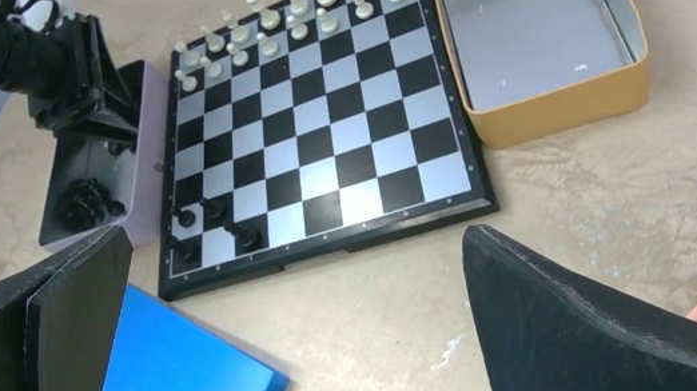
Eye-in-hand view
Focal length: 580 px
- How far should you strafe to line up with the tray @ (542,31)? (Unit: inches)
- Right 7.4 in.
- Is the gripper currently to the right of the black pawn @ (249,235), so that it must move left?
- Yep.
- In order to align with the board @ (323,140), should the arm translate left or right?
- Right.
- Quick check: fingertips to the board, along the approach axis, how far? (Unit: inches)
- 9.4 in.
